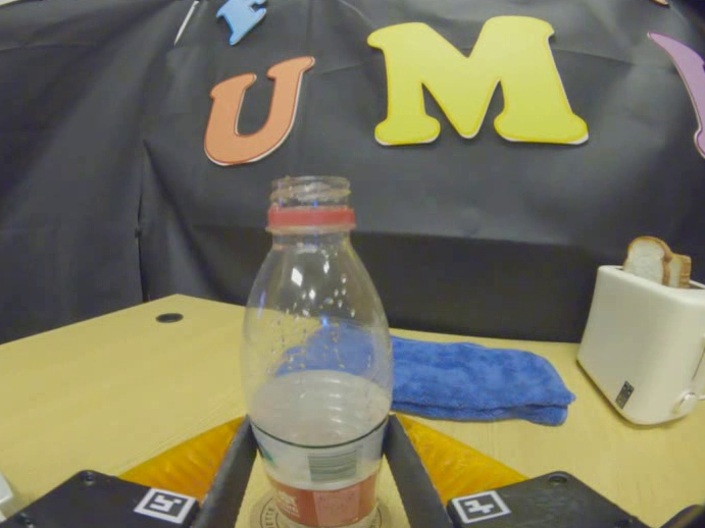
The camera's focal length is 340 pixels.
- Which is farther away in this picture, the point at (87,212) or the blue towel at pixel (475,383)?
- The point at (87,212).
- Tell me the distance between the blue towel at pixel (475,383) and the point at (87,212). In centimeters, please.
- 115.5 centimeters.
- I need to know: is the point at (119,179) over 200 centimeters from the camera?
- No.
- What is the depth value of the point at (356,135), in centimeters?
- 55.7 centimeters.
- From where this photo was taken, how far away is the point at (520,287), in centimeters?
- 45.2 centimeters.
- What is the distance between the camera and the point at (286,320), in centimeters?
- 9.9 centimeters.
